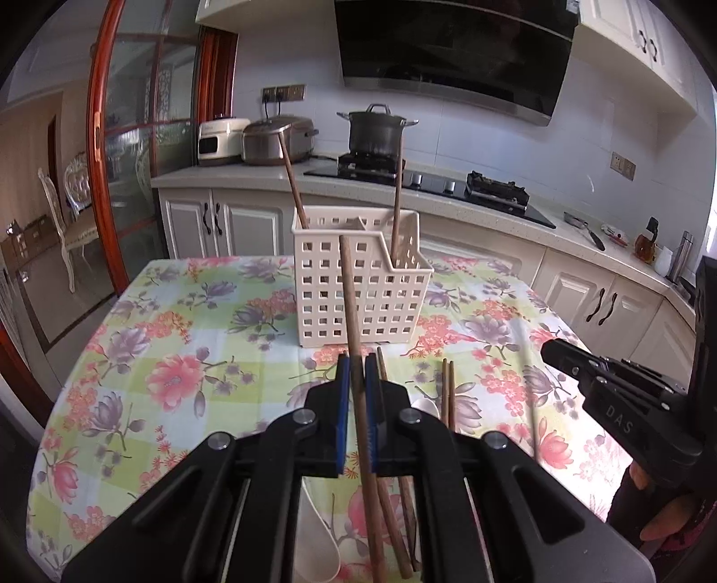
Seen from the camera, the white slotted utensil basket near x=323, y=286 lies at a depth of 27.7 cm.
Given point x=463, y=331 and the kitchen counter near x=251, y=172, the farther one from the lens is the kitchen counter near x=251, y=172.
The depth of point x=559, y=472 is 18.6 cm.
